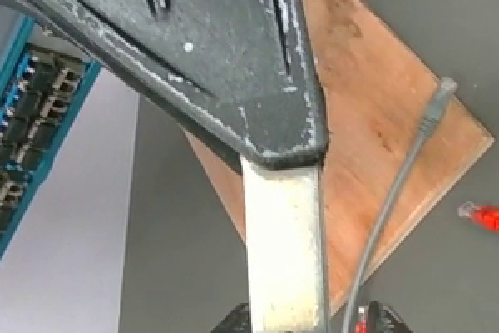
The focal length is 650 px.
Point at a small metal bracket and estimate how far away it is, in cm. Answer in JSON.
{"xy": [283, 202], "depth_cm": 11.6}
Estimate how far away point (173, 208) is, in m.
0.695
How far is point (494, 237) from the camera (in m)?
0.435
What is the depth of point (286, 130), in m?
0.110
